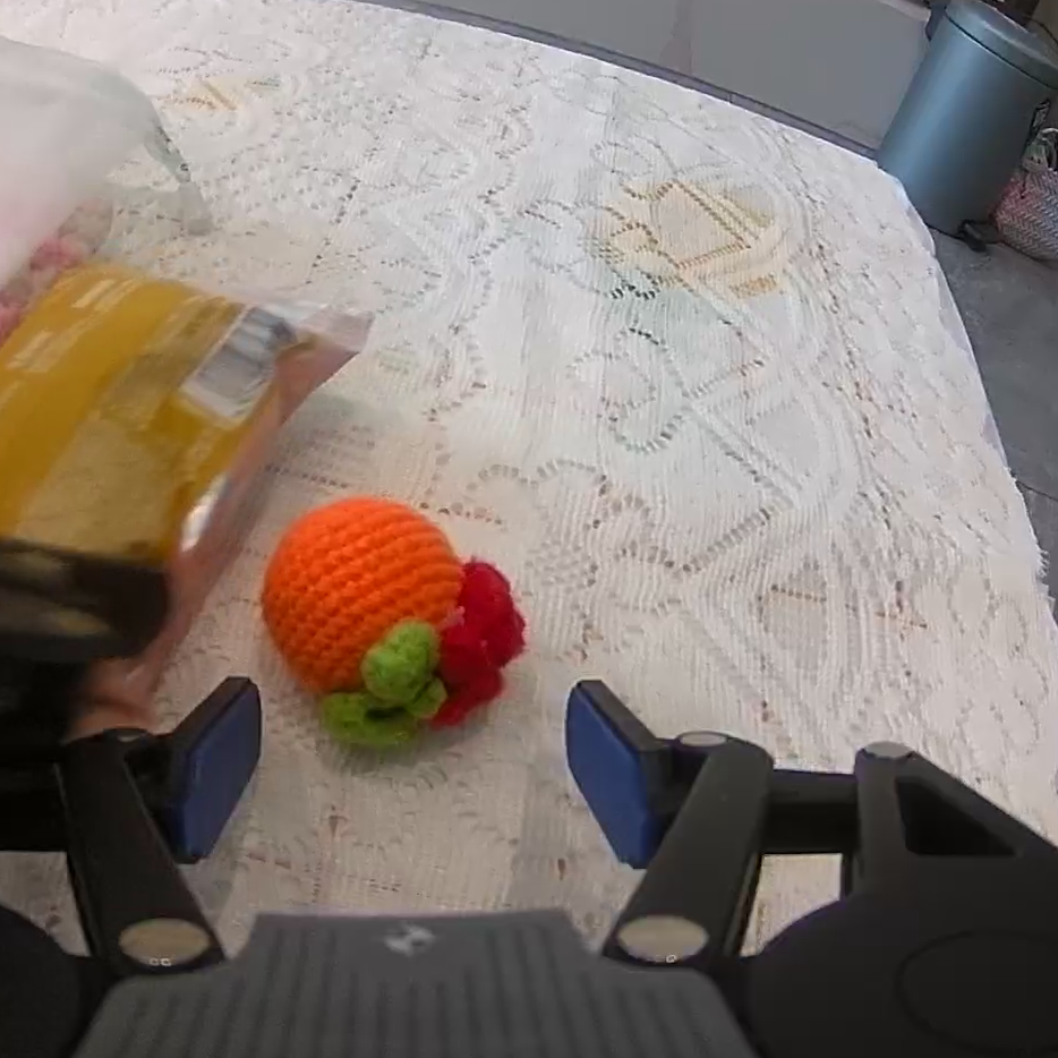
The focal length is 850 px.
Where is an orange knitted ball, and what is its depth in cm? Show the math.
Pixel: (357, 568)
Opposite edges: (276, 644), (431, 523)
Size in the image = sqrt((431 - 276)**2 + (644 - 523)**2) = 197 px
True size ~ 4.0 cm
Distance = focal length * true size / size in the image = 850 * 4.0 / 197 = 17.3 cm
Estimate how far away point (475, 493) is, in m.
0.220
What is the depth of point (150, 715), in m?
0.169
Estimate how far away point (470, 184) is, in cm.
30.7
